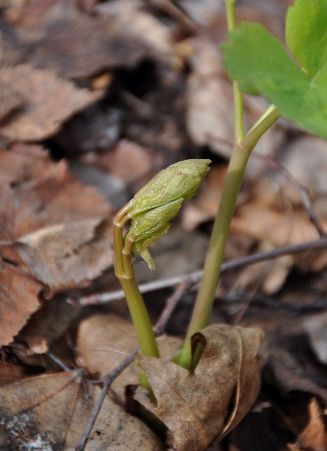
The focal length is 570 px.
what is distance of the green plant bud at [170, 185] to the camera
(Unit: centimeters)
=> 16.9 centimeters
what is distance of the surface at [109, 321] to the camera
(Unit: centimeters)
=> 24.8 centimeters
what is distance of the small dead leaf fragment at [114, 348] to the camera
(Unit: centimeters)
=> 23.1 centimeters
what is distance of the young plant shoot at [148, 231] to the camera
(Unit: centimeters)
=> 17.6 centimeters
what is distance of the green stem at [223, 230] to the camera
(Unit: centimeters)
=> 19.0 centimeters
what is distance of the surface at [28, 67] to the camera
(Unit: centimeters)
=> 31.5 centimeters
